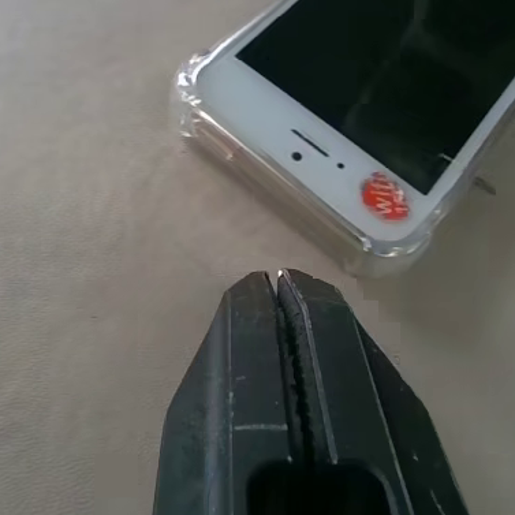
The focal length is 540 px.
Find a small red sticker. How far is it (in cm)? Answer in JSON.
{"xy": [384, 198], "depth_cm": 10.9}
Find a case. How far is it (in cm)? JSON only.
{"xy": [364, 256], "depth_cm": 10.8}
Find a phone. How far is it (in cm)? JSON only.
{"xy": [369, 86], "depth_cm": 12.0}
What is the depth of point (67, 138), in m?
0.116
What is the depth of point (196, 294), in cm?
10.7
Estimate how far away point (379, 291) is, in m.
0.114
